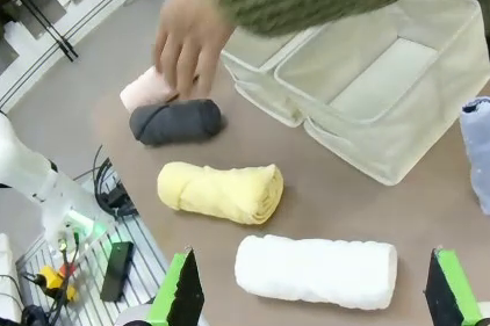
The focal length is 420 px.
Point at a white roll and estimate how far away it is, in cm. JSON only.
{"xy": [352, 275], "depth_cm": 47.2}
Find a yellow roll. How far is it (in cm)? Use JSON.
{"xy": [243, 195], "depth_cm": 60.8}
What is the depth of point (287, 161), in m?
0.714
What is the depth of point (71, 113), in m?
2.966
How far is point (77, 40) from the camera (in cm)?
390.1
